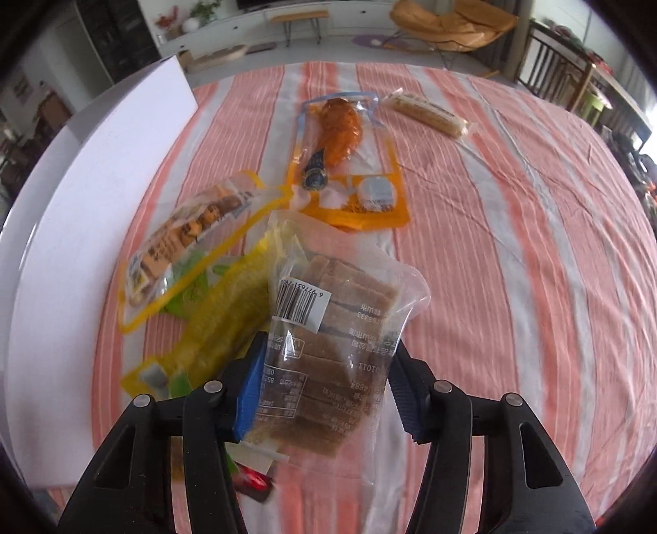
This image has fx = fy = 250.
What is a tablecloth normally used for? It is used to cover and protect a table.
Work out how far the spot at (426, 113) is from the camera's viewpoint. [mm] 221mm
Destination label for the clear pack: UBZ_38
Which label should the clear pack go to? The clear pack should go to UBZ_38.
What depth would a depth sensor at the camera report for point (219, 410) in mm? 66mm
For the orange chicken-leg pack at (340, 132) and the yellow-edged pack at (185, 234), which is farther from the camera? The orange chicken-leg pack
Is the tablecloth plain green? No, it isn't.
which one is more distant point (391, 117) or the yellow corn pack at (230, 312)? Point (391, 117)
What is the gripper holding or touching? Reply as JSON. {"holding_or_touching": "clear plastic pack of brown sliced food"}
